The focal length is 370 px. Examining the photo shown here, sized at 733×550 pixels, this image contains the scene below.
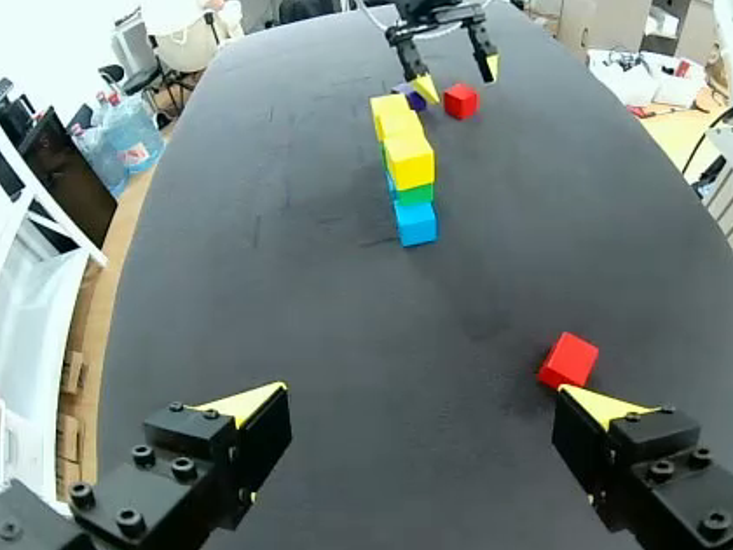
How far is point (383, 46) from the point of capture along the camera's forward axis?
0.548 metres

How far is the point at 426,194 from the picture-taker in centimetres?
28.8

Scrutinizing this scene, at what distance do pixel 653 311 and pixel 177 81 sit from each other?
2.569m

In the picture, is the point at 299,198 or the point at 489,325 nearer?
the point at 489,325

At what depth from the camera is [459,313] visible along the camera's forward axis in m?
0.279

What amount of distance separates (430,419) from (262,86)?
21.48 inches

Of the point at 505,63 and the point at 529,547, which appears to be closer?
the point at 529,547

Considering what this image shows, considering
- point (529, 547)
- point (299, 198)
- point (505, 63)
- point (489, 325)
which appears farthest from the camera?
point (505, 63)

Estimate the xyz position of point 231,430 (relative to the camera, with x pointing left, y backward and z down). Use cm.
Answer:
(3.7, -8.6, 4.0)

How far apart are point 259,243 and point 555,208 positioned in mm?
291

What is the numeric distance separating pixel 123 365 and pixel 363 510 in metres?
0.264

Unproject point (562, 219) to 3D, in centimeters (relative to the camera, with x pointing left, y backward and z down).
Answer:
(-18.4, -30.9, -5.2)

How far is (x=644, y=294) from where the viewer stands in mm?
253

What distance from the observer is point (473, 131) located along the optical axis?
1.283 feet

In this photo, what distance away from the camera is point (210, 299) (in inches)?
12.80

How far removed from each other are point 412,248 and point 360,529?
0.231 meters

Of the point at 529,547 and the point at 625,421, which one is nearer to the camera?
the point at 625,421

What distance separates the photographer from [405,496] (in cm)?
21.5

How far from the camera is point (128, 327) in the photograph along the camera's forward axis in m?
0.324

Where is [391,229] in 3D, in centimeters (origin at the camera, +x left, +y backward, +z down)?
(-2.3, -33.3, -4.1)

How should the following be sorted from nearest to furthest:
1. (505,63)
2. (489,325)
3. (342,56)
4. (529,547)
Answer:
1. (529,547)
2. (489,325)
3. (505,63)
4. (342,56)

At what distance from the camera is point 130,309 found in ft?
1.099

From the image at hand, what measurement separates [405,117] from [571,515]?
0.327 m
